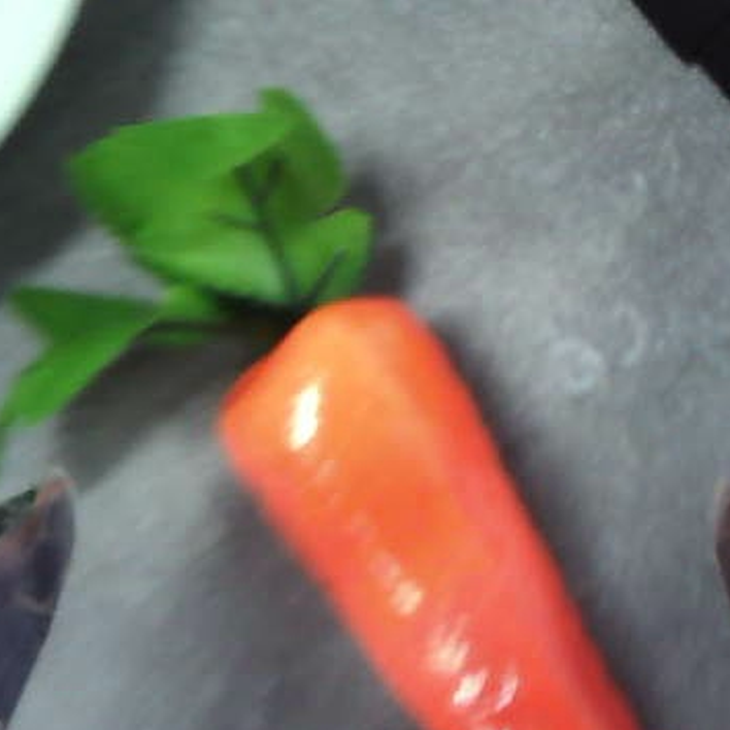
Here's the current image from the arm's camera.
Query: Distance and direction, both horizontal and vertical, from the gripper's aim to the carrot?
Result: 0.3 cm to the right, 1.3 cm down.
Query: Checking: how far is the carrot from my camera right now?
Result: 14.4 cm.
